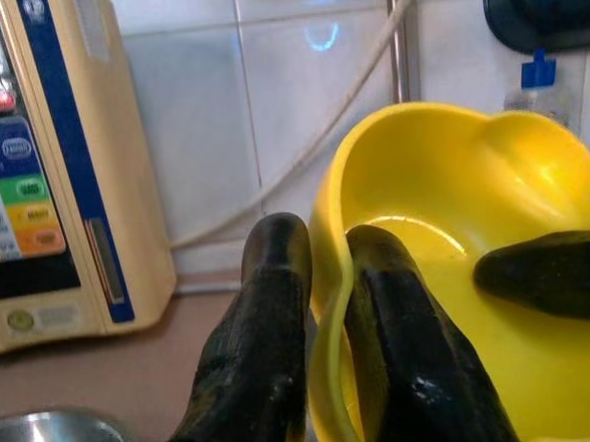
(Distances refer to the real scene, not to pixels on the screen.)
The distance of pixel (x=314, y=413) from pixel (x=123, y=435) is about 0.170 metres.
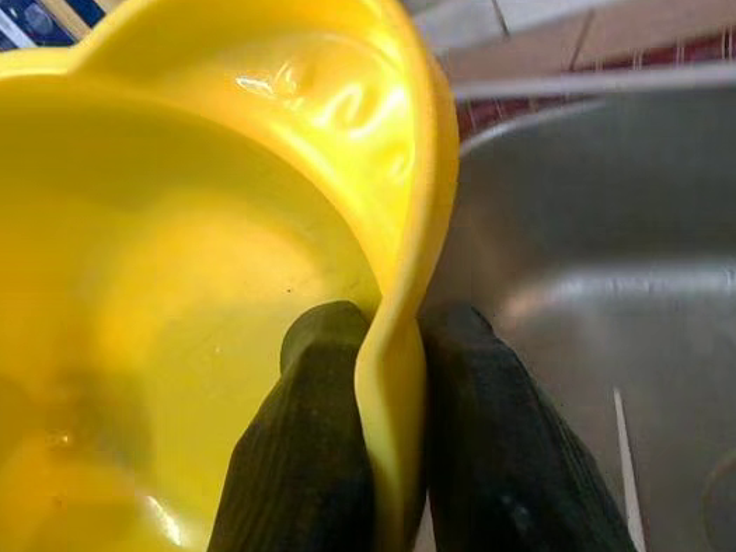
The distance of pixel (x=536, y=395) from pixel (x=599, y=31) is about 0.316 metres.
